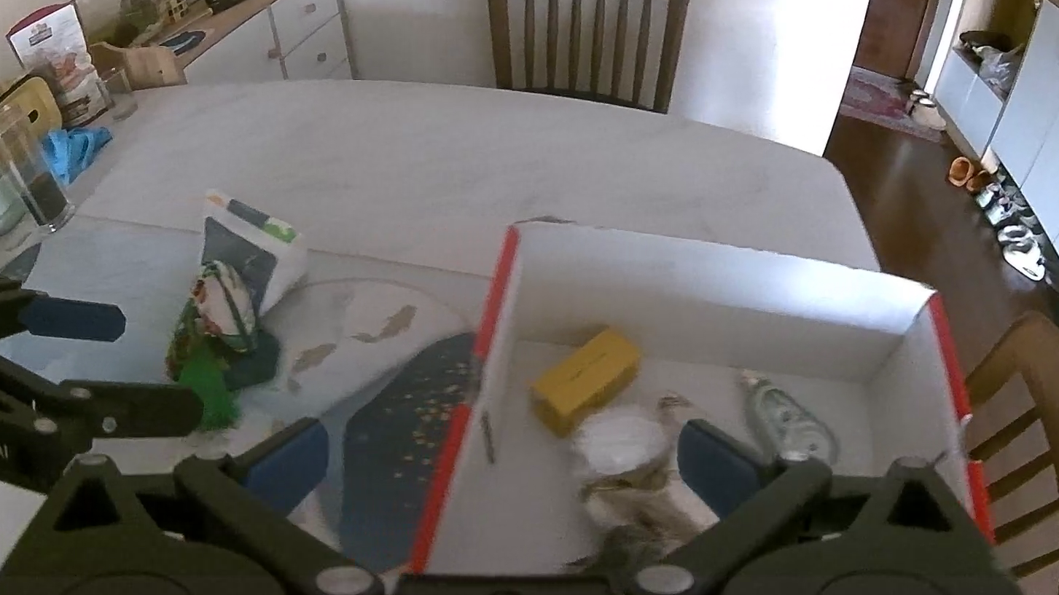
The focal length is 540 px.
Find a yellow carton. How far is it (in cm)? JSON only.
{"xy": [588, 381], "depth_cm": 33.0}
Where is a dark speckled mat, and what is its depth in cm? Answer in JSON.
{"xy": [402, 428], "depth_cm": 34.9}
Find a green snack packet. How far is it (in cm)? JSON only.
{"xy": [216, 326], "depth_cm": 35.5}
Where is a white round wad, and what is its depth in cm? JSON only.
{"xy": [621, 443], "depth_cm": 30.2}
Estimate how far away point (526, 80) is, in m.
1.273
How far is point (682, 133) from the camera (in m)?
0.566
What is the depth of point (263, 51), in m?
0.967
